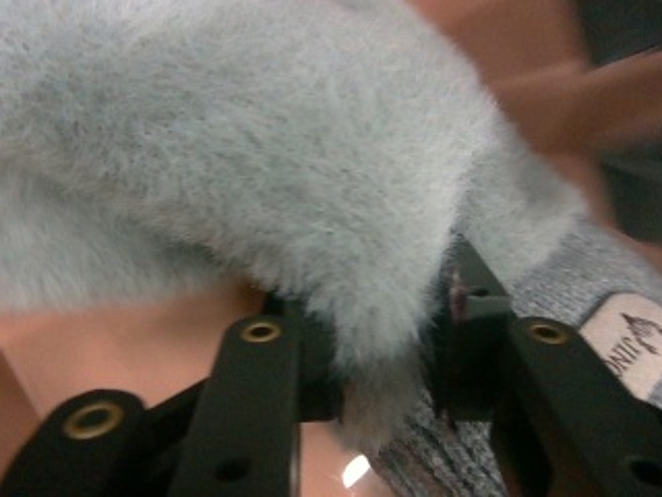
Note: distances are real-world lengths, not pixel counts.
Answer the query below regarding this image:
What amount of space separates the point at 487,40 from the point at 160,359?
166 millimetres

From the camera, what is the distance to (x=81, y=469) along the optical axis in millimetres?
48

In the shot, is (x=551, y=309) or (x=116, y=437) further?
(x=551, y=309)

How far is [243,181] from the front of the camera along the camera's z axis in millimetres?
81

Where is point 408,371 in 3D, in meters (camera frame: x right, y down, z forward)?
(0.014, 0.023, 0.083)

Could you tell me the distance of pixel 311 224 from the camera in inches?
3.15

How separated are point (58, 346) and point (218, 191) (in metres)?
0.090

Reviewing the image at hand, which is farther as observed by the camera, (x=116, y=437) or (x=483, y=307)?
(x=483, y=307)

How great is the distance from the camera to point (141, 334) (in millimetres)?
136

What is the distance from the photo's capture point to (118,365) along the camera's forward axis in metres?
0.132

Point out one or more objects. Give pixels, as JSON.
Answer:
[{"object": "small tan label", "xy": [634, 342]}]

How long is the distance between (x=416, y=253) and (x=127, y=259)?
67mm

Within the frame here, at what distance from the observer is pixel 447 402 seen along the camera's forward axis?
80mm

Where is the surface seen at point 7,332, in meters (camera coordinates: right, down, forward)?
(-0.097, 0.025, 0.134)

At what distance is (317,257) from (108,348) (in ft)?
0.289

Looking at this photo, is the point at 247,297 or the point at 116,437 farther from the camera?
the point at 247,297

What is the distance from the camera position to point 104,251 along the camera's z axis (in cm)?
10.3

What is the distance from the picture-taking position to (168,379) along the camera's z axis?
0.424 ft
